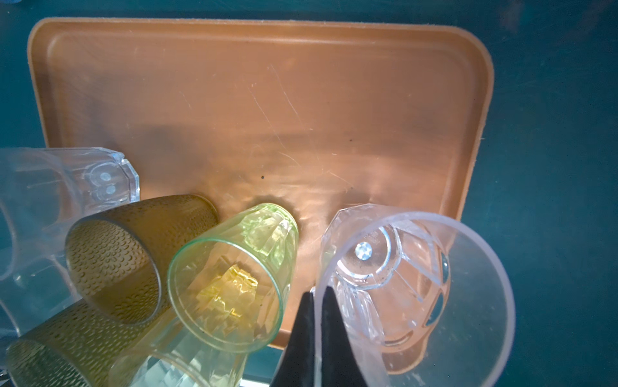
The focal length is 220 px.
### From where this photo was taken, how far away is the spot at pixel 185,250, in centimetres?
About 12.4 cm

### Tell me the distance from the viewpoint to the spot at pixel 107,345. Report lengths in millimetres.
About 149 mm

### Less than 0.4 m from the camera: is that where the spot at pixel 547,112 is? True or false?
True

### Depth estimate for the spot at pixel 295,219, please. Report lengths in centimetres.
About 19.4 cm

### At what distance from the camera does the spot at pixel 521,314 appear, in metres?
About 0.178 m

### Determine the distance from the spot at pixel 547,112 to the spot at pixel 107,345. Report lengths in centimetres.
About 33.3 cm

